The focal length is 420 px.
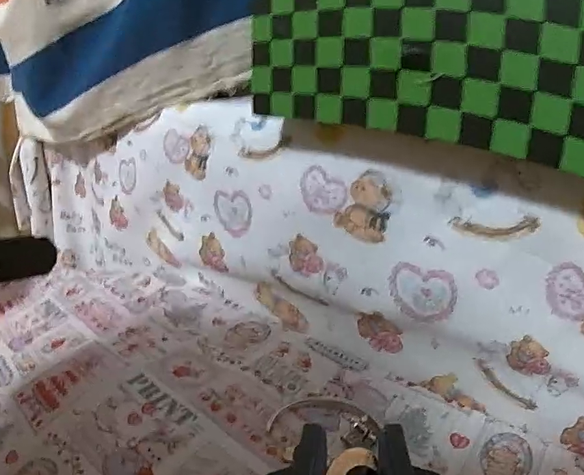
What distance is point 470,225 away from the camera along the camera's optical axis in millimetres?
173

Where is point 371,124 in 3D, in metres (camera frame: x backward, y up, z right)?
(-0.170, 0.048, 0.032)

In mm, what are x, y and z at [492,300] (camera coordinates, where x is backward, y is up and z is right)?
(-174, -26, 91)

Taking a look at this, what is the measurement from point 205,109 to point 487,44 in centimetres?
19.4

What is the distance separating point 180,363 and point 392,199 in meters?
0.15

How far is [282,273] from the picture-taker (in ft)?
0.83

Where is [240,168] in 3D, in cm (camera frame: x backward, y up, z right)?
(-25.5, 4.3, -3.2)

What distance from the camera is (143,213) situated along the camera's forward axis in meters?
0.35

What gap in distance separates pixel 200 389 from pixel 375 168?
14.7 centimetres

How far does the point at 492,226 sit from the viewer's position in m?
0.17

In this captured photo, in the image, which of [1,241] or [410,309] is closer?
[1,241]

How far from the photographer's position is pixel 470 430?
0.599 feet

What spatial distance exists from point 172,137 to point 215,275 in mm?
108

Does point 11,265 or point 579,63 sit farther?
point 11,265

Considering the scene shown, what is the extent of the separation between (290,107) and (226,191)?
9.1 cm

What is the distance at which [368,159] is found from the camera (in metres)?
0.20

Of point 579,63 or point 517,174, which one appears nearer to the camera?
point 579,63

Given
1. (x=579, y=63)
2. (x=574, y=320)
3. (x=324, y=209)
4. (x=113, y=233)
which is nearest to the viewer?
(x=579, y=63)

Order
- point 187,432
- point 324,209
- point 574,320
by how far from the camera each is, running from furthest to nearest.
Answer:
point 324,209
point 187,432
point 574,320

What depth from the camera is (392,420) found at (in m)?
0.20

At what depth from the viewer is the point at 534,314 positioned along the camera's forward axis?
0.531 ft

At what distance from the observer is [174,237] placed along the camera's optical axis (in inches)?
13.03

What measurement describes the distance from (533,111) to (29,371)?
0.31 meters
